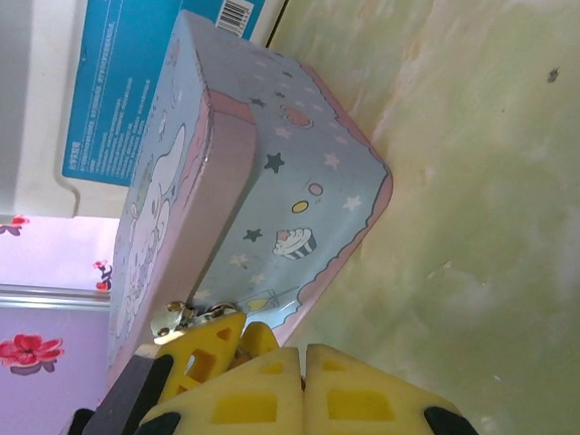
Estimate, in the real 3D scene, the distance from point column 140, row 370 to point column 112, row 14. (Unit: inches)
8.3 inches or so.

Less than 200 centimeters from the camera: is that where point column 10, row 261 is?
Yes.

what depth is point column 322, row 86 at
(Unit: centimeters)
Depth: 20.0 centimeters.

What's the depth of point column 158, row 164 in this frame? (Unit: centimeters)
Its depth is about 17.5 centimeters.

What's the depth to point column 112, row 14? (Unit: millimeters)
That's 235 millimeters.

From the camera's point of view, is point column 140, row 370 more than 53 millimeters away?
Yes.

